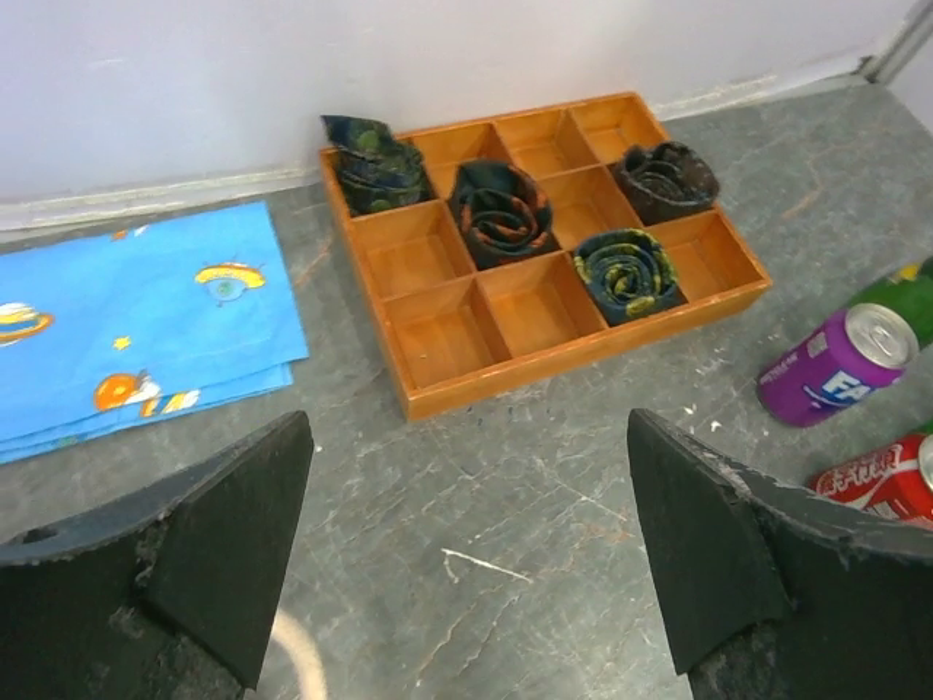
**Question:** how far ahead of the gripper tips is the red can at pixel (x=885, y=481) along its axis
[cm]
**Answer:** The red can at pixel (x=885, y=481) is 9.4 centimetres ahead.

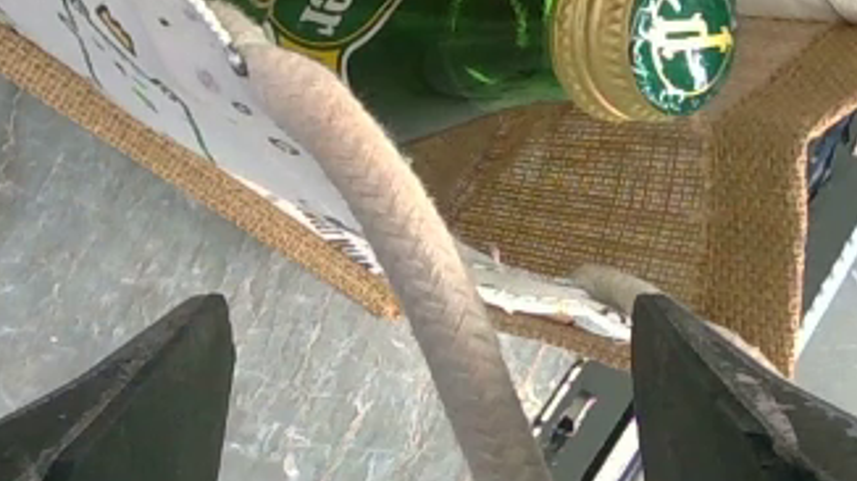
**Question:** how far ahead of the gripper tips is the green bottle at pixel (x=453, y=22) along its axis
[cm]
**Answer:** The green bottle at pixel (x=453, y=22) is 5.2 centimetres ahead.

